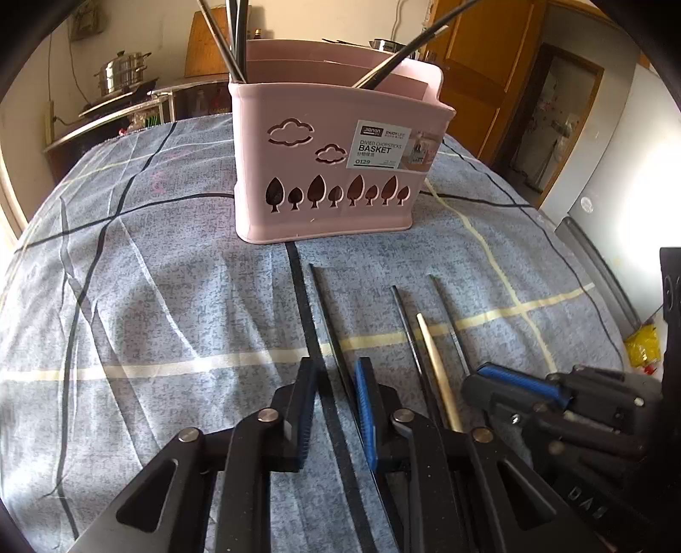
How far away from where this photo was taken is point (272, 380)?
120 mm

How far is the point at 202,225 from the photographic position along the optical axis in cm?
17.7

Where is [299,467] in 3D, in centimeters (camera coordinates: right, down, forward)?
(-1.1, 5.1, 6.7)

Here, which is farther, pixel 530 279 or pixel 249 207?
pixel 530 279

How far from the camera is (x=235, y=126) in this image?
0.381 feet

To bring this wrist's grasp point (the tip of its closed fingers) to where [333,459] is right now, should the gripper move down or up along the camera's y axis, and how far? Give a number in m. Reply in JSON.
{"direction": "down", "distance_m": 0.038}

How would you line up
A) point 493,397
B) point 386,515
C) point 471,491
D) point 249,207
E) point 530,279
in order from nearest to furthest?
1. point 471,491
2. point 386,515
3. point 493,397
4. point 249,207
5. point 530,279

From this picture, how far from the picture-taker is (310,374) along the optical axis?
0.11m

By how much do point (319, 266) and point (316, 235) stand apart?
1.23 inches

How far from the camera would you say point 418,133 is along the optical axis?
5.59 inches

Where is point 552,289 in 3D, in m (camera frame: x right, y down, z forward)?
(0.222, -0.009, 0.202)

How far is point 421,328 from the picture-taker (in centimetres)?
15.2

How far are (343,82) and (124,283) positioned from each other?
202 millimetres

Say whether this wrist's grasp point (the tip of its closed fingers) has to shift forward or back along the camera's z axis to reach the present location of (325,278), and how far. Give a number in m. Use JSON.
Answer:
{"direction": "forward", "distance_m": 0.032}

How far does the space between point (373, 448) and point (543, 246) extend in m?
0.33

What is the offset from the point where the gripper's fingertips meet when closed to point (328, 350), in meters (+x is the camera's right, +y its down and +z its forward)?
(-0.004, -0.007, 0.004)

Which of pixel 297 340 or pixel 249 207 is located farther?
pixel 249 207

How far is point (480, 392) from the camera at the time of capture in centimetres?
11.8

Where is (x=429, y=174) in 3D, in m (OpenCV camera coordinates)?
(0.116, -0.155, 0.288)

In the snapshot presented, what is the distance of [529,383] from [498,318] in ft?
0.23

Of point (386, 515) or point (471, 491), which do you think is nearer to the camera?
point (471, 491)

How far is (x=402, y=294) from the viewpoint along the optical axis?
16.7 centimetres

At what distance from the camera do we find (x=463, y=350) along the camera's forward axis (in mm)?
147

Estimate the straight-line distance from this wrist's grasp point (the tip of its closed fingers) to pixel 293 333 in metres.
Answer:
0.03

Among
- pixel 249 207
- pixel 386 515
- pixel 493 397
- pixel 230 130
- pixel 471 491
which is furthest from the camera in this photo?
pixel 230 130

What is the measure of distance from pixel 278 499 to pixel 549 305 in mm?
257

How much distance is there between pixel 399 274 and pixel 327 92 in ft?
0.41
